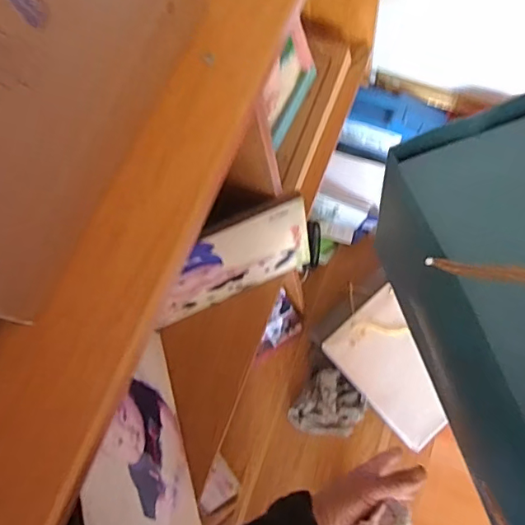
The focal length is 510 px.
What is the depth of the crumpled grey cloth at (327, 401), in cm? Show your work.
Edges: (340, 371), (296, 428)
True span ≈ 16.1 cm
Span in the image = √((340 - 296)² + (428 - 371)²) = 72 px
Depth = focal length × true span / span in the image = 510 × 16.1 / 72 = 114.0 cm
